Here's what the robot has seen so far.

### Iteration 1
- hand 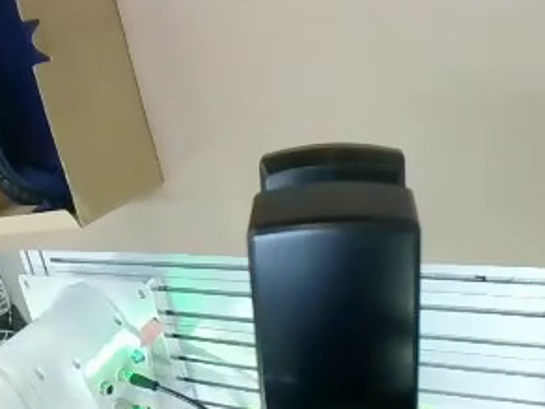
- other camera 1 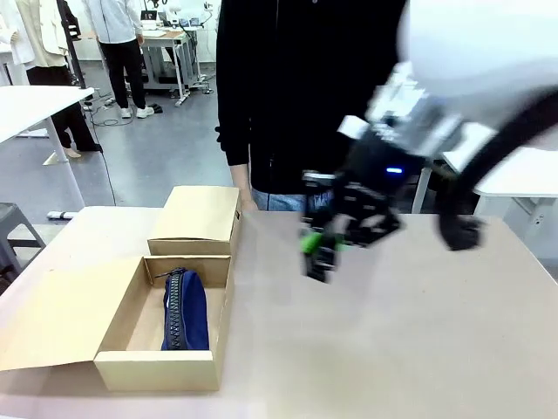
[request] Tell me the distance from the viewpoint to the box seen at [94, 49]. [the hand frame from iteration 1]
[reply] It's about 42.6 centimetres away.

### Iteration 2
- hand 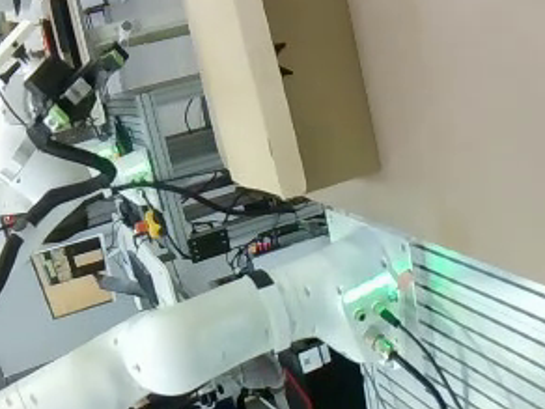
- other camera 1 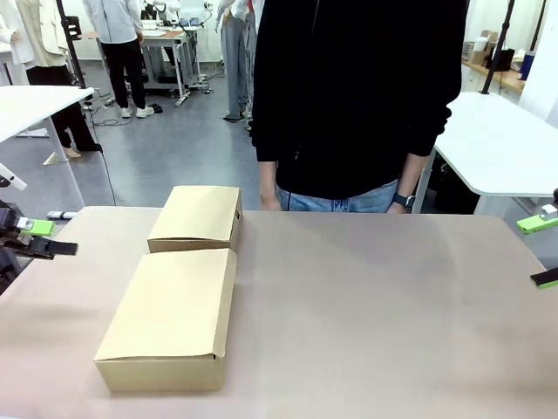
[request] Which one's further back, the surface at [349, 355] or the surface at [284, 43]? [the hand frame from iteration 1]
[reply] My answer is the surface at [284, 43].
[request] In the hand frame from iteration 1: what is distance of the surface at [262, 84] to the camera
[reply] Around 41.1 centimetres.
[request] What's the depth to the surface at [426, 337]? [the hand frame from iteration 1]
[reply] Close to 57.3 centimetres.
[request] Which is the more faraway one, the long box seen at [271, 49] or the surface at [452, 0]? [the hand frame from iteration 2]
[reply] It's the long box seen at [271, 49].
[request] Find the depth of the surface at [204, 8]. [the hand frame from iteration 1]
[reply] It's 41.3 centimetres away.
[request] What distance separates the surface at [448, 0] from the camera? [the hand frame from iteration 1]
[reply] Estimated at 33.7 centimetres.
